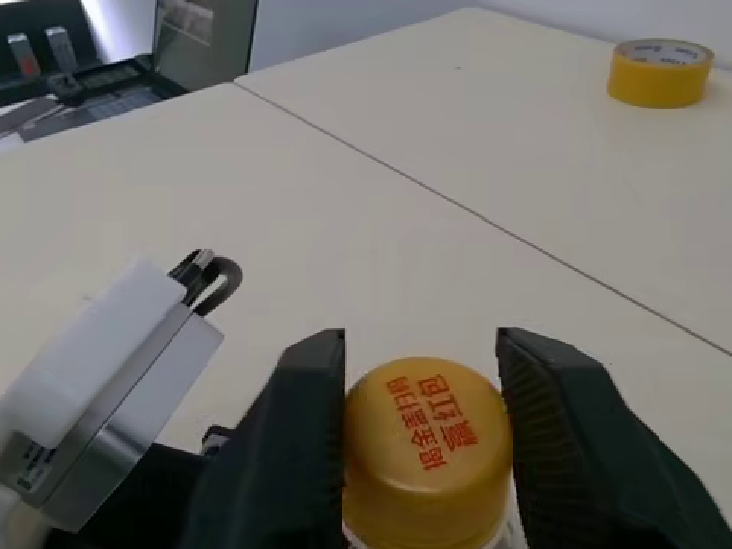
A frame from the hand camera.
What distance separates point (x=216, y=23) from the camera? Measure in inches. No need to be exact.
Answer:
36 in
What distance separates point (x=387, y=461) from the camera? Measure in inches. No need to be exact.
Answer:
3 in
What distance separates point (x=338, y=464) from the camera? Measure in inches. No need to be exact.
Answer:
3 in
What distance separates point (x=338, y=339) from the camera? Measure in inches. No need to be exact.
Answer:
4 in
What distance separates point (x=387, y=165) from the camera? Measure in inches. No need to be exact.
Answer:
20 in
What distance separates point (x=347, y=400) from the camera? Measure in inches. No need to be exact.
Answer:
4 in
